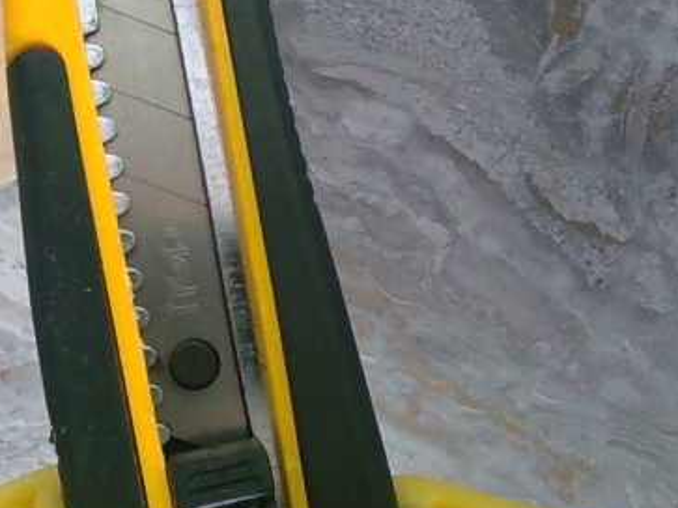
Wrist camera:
Taking depth into account, what's the distance between the spot at pixel <484, 338> and the yellow-and-black knife at <174, 253>?
A) 0.581 m B) 0.265 m C) 0.392 m D) 0.179 m

D

Which object, the yellow-and-black knife at <174, 253> or the spot at pixel <406, 277>, has more distance to the camera?
A) the spot at pixel <406, 277> B) the yellow-and-black knife at <174, 253>

A

the spot at pixel <40, 142> or the spot at pixel <677, 495> nearer to camera
A) the spot at pixel <40, 142> B) the spot at pixel <677, 495>

A

